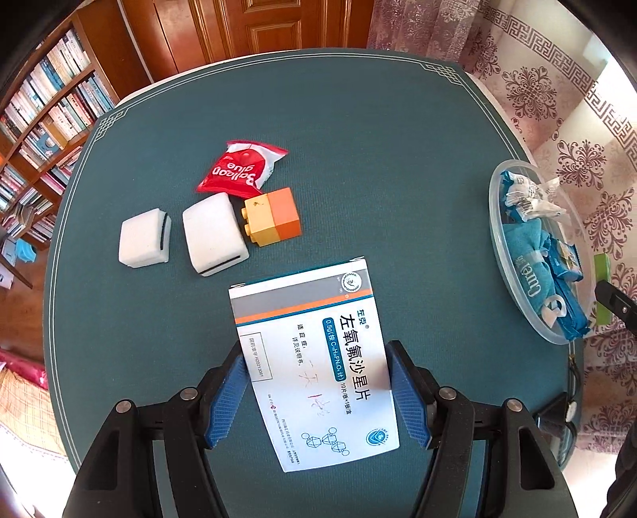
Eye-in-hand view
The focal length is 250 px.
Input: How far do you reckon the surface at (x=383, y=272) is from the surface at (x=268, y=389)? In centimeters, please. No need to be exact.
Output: approximately 14 cm
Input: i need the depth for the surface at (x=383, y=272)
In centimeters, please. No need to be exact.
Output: approximately 20 cm
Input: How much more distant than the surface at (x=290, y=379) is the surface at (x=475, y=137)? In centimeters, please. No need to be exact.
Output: approximately 15 cm
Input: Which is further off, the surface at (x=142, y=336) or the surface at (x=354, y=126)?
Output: the surface at (x=354, y=126)
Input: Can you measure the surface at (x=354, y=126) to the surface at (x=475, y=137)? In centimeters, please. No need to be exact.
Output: approximately 18 cm
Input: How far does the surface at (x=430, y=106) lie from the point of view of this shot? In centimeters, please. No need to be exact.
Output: approximately 26 cm
